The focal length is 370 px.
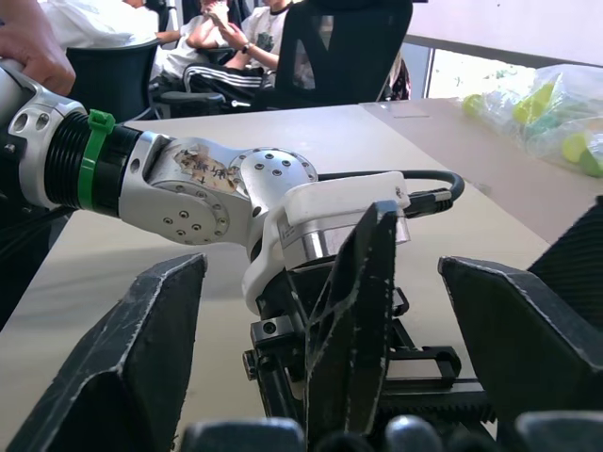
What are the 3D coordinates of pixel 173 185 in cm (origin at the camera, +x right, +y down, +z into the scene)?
(-7.0, -2.1, 20.2)

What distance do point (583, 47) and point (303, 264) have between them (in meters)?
0.969

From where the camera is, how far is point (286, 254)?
0.448 ft

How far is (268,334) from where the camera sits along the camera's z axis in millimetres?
137

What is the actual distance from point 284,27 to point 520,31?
708 mm

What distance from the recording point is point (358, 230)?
0.078 m

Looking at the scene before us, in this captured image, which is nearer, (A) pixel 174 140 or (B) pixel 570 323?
(B) pixel 570 323

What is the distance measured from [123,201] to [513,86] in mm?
561

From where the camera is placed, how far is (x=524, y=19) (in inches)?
35.99

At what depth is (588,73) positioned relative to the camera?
0.512 metres

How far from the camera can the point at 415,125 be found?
1.872ft

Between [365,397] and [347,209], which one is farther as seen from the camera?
[347,209]

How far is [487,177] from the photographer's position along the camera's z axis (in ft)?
1.356

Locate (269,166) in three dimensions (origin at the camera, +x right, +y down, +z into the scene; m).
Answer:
(-0.019, -0.034, 0.217)

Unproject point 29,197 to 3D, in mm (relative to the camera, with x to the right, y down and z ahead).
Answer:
(-154, -15, 207)

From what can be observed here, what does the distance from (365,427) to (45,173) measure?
0.206 m

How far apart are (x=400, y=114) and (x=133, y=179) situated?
523 millimetres

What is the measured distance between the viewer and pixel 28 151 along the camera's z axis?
192mm

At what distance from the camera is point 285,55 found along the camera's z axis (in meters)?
1.256

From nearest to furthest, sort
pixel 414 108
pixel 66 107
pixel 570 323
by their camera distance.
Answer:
pixel 570 323 < pixel 66 107 < pixel 414 108

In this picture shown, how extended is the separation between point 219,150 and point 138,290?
162 mm

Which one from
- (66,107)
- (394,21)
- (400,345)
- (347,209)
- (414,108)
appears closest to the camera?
(347,209)

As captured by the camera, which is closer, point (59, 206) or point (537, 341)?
point (537, 341)
